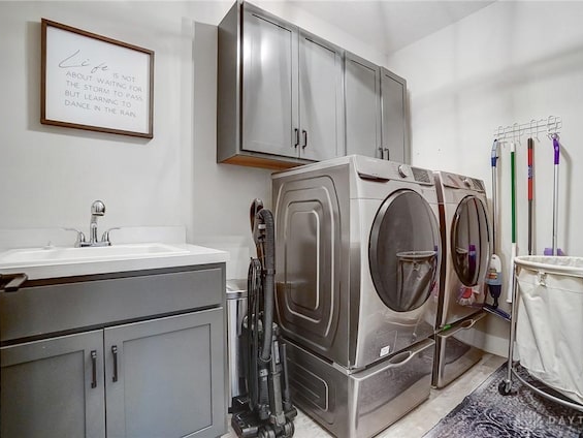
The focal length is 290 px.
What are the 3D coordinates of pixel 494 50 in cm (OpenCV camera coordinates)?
(176, -146, 251)

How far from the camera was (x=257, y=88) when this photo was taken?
1.87 meters

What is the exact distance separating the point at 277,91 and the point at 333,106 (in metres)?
0.52

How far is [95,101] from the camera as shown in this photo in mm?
1665

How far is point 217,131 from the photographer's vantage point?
6.78 feet

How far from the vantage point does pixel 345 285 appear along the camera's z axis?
59.4 inches

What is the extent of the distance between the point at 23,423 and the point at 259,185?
1.71m

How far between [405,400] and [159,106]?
2.32 meters

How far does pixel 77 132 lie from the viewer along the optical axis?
1.64 meters

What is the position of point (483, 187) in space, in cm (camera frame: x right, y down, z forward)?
(165, -27, 250)

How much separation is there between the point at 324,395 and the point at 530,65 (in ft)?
9.41

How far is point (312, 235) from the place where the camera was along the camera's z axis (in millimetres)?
1724

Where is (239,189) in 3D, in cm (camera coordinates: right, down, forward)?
(-38, -22, 219)

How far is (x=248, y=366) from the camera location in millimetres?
1677

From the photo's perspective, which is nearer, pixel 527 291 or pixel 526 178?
pixel 527 291

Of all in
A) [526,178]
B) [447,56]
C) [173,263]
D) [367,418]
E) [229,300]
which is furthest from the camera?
[447,56]

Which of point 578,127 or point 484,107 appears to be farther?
point 484,107

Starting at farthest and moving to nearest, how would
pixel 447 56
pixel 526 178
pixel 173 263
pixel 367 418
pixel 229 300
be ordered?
pixel 447 56 > pixel 526 178 > pixel 229 300 > pixel 367 418 > pixel 173 263

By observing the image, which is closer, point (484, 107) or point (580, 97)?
point (580, 97)

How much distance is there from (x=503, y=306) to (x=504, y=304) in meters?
0.02

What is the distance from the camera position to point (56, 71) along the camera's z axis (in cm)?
156

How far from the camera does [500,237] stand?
2.48 meters

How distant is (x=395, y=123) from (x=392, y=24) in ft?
3.02
